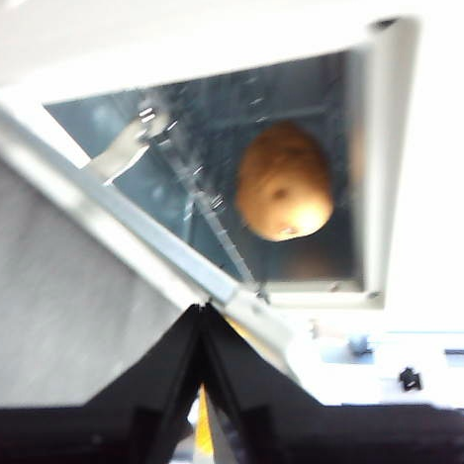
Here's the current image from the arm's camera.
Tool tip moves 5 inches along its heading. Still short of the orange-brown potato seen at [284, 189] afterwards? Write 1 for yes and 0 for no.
1
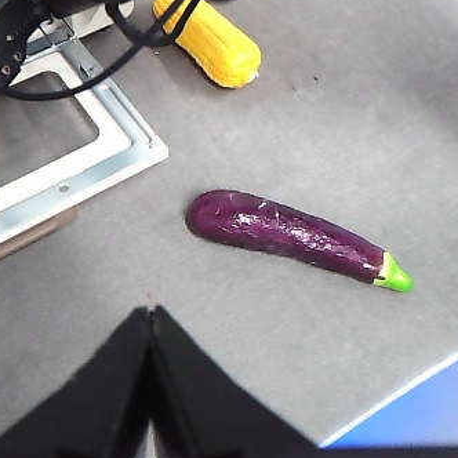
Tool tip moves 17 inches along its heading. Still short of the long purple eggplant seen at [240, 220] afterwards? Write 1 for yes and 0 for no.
0
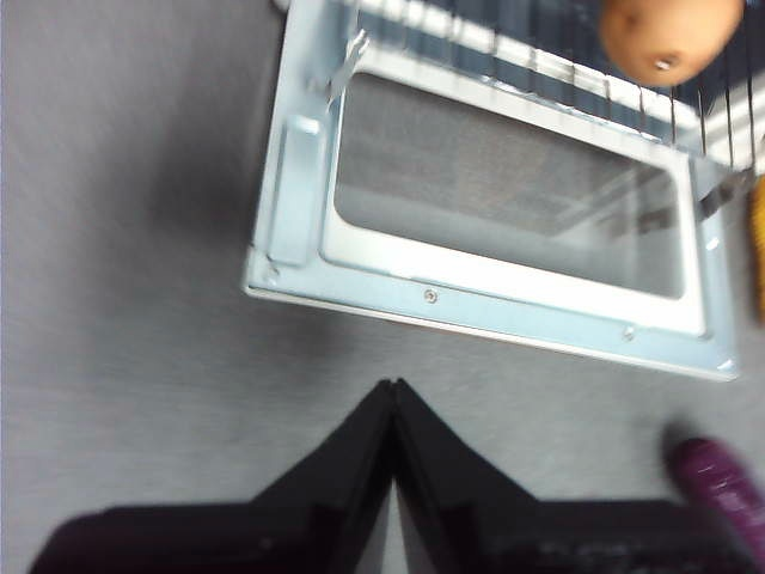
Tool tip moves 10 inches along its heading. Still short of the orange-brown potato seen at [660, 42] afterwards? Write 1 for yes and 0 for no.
0
